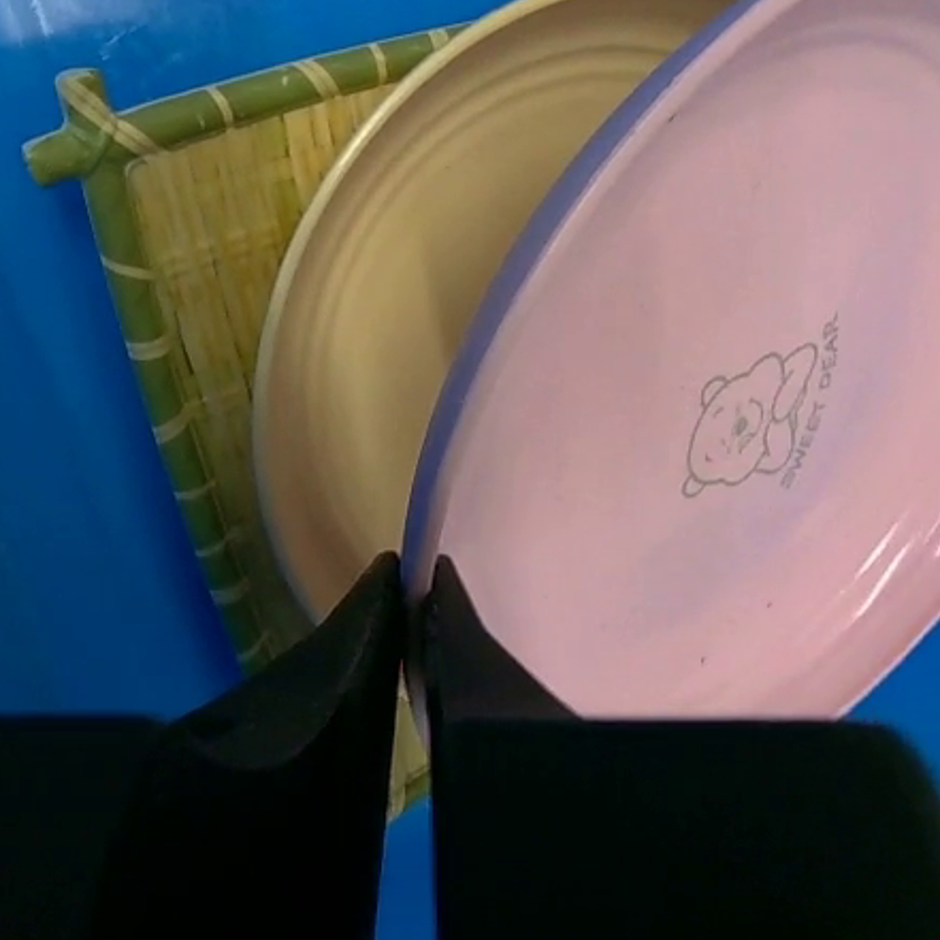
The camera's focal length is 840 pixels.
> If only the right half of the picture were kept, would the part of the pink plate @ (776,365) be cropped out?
No
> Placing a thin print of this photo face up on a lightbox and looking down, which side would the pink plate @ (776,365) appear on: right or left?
Right
